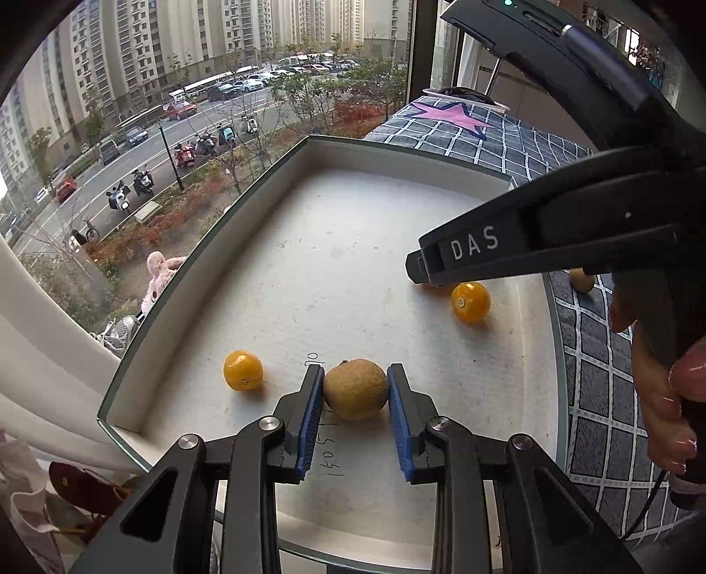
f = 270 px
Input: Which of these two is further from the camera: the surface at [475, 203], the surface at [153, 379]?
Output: the surface at [475, 203]
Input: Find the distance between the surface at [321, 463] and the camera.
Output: 105 millimeters
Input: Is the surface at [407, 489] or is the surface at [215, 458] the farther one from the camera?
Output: the surface at [407, 489]
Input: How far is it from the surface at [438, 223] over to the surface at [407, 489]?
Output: 184 millimeters
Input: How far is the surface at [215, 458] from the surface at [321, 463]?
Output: 54 millimeters
